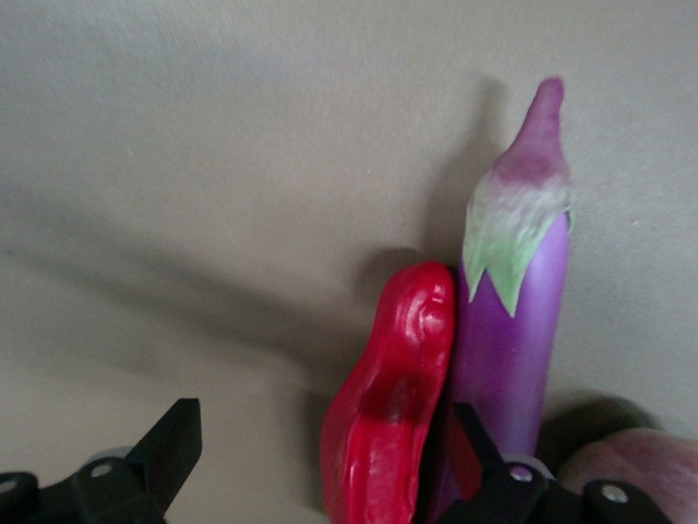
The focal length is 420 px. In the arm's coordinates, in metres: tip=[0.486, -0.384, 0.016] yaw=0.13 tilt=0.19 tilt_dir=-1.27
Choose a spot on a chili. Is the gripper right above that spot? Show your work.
Chili: at (393, 415)
Spot straight below the gripper: (325, 426)
Offset right in the image ≈ 0.025 m
Offset up in the image ≈ 0.011 m
Image right, in the arm's axes = (cos(yaw), sin(yaw)) = (cos(0.13), sin(0.13)) = (0.992, 0.130)
Image up, in the arm's axes = (-sin(yaw), cos(yaw)) = (-0.130, 0.992)
Move = offset right × image right + offset up × image up = 0.025 × (0.992, 0.130) + 0.011 × (-0.130, 0.992) = (0.023, 0.014) m
New position = tip + move = (0.486, -0.384) + (0.023, 0.014) = (0.509, -0.370) m
Length of the move = √(0.023² + 0.014²) = 0.027 m
Lined up (within 0.02 m)? 0.027 ≥ 0.02, so no
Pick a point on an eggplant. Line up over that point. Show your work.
Eggplant: at (513, 328)
Spot straight below the gripper: (325, 426)
Offset right in the image ≈ 0.061 m
Offset up in the image ≈ 0.049 m
Image right, in the arm's axes = (cos(yaw), sin(yaw)) = (cos(0.13), sin(0.13)) = (0.992, 0.130)
Image up, in the arm's axes = (-sin(yaw), cos(yaw)) = (-0.130, 0.992)
Move = offset right × image right + offset up × image up = 0.061 × (0.992, 0.130) + 0.049 × (-0.130, 0.992) = (0.054, 0.057) m
New position = tip + move = (0.486, -0.384) + (0.054, 0.057) = (0.540, -0.327) m
Length of the move = √(0.054² + 0.057²) = 0.079 m
Lined up already (within 0.02 m)? 0.079 ≥ 0.02, so no
